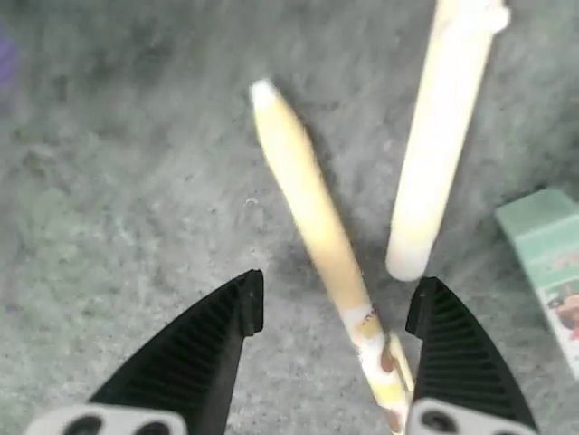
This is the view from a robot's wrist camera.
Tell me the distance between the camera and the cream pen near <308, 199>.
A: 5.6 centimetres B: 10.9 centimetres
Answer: B
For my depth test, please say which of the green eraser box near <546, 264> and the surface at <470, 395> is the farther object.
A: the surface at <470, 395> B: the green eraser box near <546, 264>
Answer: B
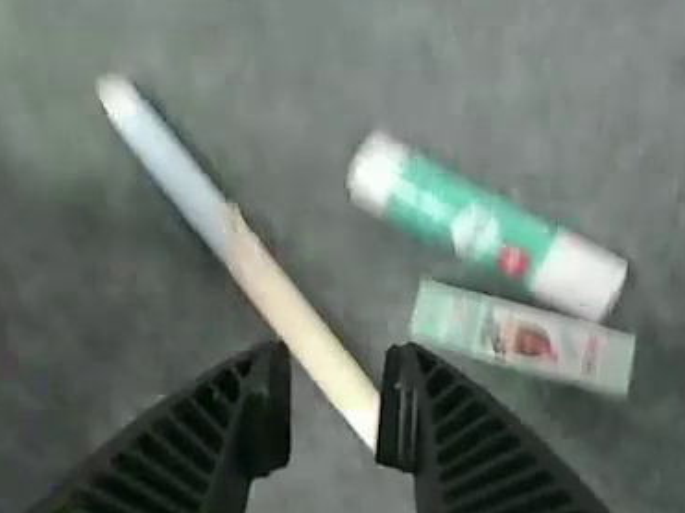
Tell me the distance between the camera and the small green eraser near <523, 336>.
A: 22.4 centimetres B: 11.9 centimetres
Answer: A
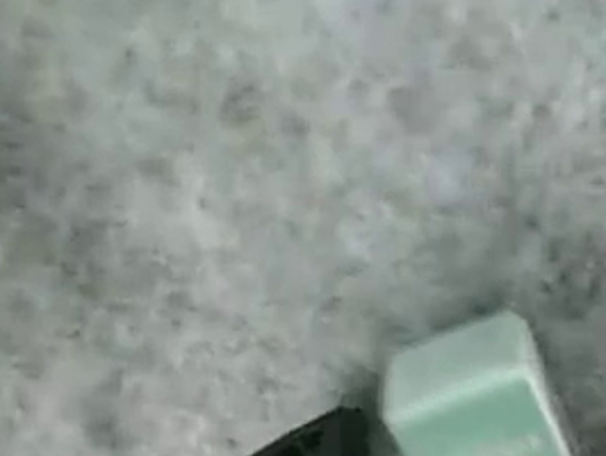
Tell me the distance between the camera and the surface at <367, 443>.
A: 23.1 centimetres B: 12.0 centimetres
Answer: B
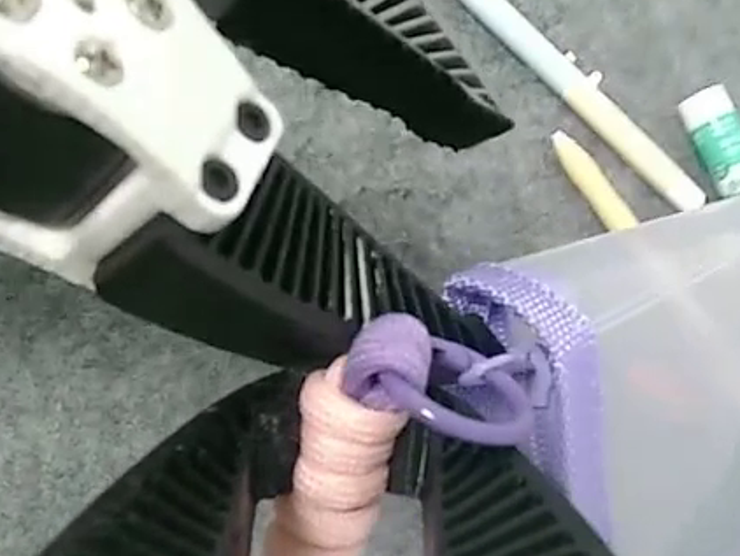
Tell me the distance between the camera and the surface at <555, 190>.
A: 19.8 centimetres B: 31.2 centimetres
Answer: B
